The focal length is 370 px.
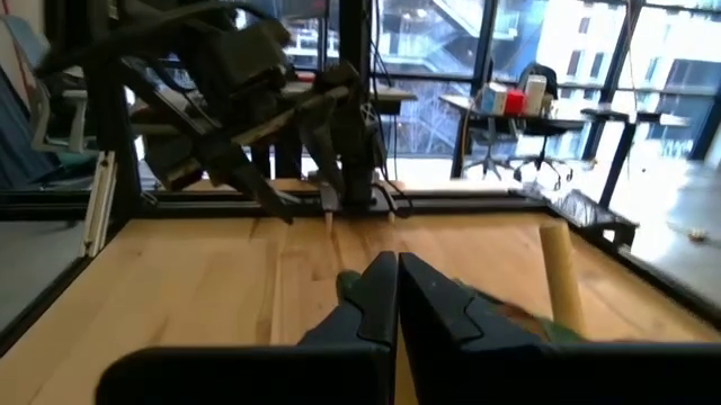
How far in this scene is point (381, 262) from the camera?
9.5cm

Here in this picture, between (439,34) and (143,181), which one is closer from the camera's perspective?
(143,181)

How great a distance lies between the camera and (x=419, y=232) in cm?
59.4

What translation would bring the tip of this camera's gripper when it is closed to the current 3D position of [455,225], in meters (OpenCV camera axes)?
(0.140, 0.023, 0.516)

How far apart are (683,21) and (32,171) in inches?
213.27

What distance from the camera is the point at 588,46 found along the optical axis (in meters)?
3.449

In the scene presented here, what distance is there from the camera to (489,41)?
335.2 cm

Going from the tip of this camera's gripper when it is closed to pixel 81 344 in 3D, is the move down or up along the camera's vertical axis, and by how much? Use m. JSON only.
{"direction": "down", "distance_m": 0.115}

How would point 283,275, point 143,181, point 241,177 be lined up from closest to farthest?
1. point 241,177
2. point 283,275
3. point 143,181

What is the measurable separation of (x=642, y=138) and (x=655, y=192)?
2.276 ft

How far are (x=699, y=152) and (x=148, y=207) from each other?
199.31 inches

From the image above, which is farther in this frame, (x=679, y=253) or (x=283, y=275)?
(x=679, y=253)

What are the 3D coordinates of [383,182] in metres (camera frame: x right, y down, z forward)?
(0.031, -0.037, 0.714)

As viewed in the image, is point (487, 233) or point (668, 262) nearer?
point (487, 233)

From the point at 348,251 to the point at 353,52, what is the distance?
28.9 cm

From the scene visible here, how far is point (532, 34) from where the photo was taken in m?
3.369

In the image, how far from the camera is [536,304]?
43.9 centimetres

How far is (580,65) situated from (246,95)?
4080mm

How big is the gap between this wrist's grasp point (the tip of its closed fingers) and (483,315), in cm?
4.4

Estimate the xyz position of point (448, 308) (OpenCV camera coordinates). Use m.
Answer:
(0.015, 0.020, 0.069)

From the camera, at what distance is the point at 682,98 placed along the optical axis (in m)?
3.644

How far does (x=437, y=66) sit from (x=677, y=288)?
10.771 feet

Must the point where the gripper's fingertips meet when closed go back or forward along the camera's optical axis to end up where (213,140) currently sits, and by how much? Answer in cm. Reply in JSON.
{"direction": "forward", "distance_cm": 16.5}

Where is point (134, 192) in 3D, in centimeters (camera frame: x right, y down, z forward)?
(-35.4, -1.3, 54.8)

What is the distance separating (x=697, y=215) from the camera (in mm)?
2936

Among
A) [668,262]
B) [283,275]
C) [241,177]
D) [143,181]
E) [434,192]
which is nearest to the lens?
[241,177]

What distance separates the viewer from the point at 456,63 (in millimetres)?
3435
